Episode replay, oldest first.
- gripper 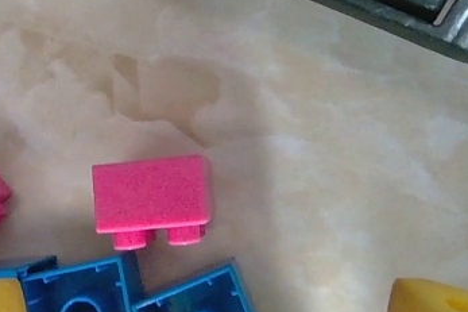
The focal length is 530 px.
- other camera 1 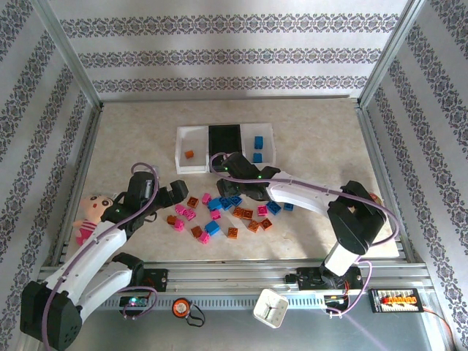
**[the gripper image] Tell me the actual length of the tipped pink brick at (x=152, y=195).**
3.3 centimeters or so.

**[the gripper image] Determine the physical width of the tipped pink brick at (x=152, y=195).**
About 2.1 centimeters.

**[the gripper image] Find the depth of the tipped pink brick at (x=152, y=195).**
Close to 14.9 centimeters.

